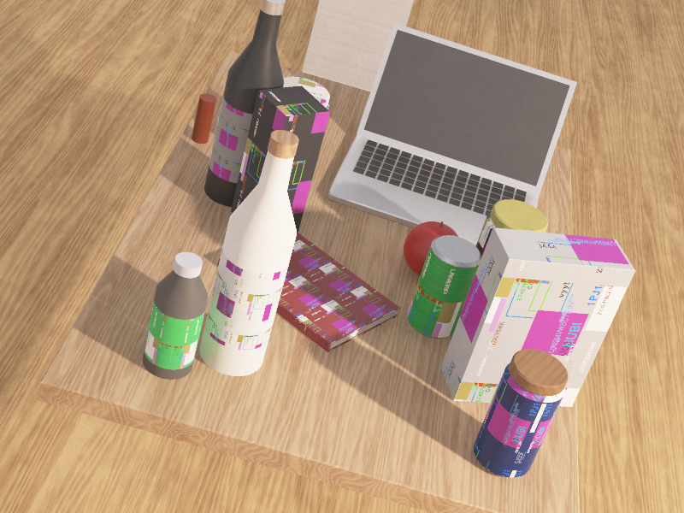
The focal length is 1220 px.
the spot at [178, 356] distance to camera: 1.36 metres
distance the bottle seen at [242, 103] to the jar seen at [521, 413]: 0.57 metres
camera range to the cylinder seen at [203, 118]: 1.79 metres
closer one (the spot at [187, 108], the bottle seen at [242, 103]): The bottle seen at [242, 103]
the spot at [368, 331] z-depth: 1.54 metres
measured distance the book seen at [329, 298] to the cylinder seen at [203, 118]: 0.40 metres
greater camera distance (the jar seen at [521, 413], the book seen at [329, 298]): The book
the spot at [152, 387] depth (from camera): 1.36 metres
